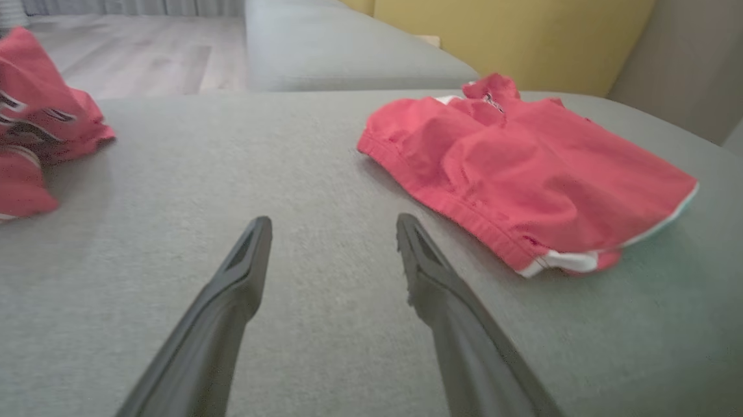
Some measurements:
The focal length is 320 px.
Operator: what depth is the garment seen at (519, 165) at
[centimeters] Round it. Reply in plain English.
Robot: The estimated depth of the garment seen at (519, 165) from the camera is 24 centimeters.
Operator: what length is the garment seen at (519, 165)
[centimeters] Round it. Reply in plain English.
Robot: The object referred to as the garment seen at (519, 165) is roughly 25 centimeters long.
